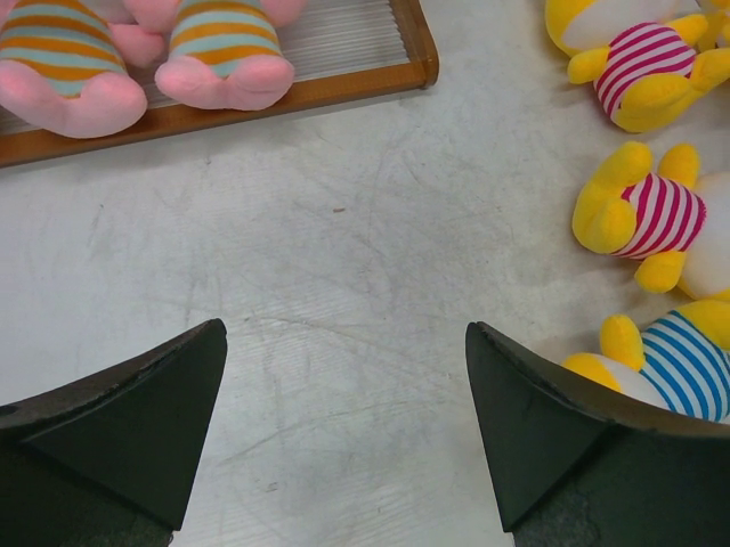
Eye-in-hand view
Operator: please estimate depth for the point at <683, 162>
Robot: Maybe 14.8 in.
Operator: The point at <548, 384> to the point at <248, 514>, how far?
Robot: Looks like 12.3 in.
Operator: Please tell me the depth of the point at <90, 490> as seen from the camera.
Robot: 3.0 in from the camera.
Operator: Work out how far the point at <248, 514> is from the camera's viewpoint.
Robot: Roughly 13.1 in.
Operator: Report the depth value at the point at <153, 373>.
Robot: Its depth is about 3.9 in.
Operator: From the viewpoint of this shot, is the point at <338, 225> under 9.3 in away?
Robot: no
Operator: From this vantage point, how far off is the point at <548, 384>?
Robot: The depth is 3.6 in.
